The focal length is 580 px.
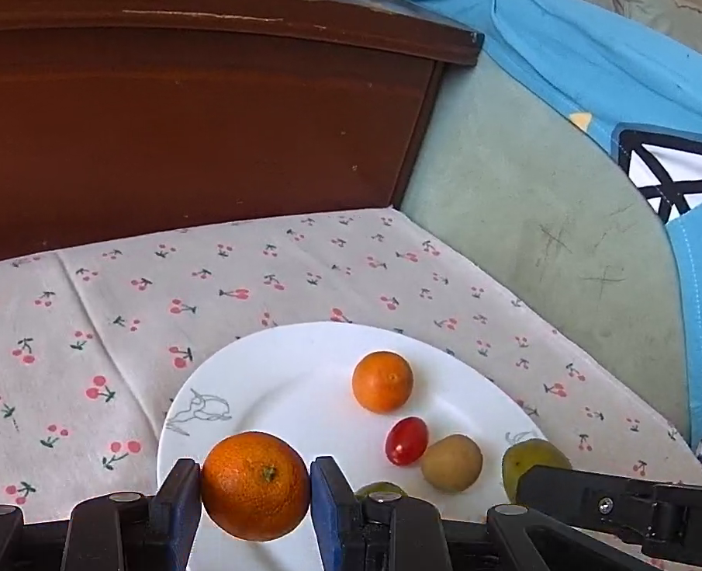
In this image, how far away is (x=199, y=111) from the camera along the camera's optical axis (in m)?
0.35

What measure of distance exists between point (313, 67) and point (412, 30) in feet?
0.26

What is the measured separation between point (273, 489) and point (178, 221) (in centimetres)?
29.2

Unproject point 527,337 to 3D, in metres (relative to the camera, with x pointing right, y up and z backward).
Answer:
(0.126, -0.035, -0.398)

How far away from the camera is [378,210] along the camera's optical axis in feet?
1.59

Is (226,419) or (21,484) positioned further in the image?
(226,419)

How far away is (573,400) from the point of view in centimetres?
35.4

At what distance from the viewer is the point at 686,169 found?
31.5 cm

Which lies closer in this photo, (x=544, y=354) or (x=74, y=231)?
(x=74, y=231)

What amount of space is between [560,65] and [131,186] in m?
0.31

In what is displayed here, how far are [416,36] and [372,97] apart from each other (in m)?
0.06

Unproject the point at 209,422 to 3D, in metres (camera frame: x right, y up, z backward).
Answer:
(-0.061, -0.060, -0.242)

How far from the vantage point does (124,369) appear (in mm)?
263

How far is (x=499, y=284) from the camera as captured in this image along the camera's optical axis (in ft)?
1.41

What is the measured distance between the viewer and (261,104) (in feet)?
1.22

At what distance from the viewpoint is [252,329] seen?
31.4cm

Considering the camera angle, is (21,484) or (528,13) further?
(528,13)

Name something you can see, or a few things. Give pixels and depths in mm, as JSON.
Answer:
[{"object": "orange", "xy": [254, 484], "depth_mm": 131}, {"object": "plate", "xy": [297, 354], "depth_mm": 297}]
